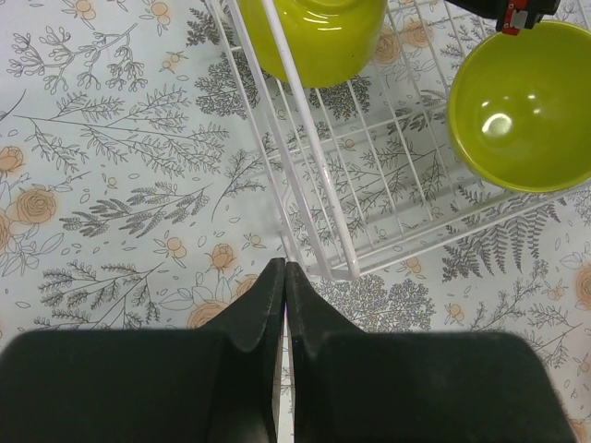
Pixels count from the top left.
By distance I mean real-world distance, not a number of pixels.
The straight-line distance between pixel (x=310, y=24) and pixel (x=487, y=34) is 231 mm.
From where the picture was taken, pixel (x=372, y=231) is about 315 mm away.
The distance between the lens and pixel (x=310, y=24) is 224 mm.
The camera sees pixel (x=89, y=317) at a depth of 269 mm.
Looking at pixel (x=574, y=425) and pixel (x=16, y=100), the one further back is pixel (x=574, y=425).
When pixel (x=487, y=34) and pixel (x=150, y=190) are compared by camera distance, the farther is pixel (x=487, y=34).
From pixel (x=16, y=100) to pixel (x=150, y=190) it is 119 mm.
